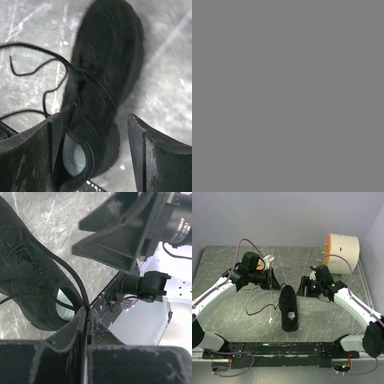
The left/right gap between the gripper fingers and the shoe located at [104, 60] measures 1 centimetre right.
